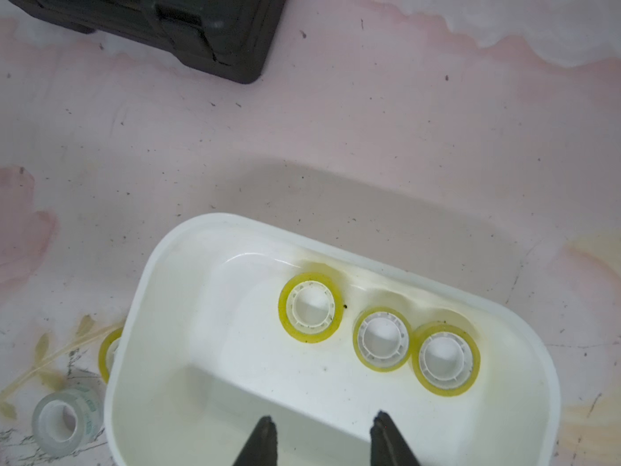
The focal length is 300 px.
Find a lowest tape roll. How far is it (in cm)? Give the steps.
Location: (69, 413)
Endpoints: (58, 392), (77, 448)
Size in the image = √((77 - 58)² + (448 - 392)²) = 59 px
Real size ≈ 5.0 cm
Distance from the camera = focal length · real size / size in the image = 300 · 5.0 / 59 = 25.4 cm
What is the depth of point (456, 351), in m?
0.220
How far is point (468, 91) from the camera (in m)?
0.237
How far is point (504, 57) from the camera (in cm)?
23.5
